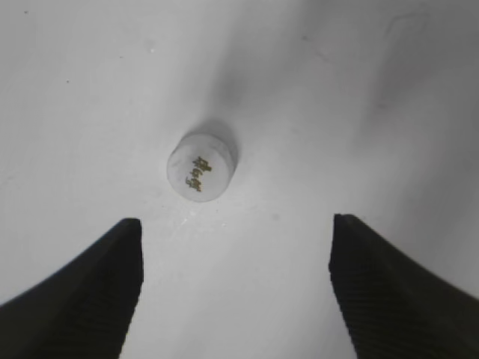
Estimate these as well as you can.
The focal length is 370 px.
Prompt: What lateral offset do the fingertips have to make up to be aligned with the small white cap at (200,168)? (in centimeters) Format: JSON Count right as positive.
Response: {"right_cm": -1.6}

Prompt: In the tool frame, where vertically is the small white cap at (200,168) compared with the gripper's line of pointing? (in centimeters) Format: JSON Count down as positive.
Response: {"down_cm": -0.5}

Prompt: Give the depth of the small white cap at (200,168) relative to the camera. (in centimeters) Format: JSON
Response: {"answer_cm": 16.2}

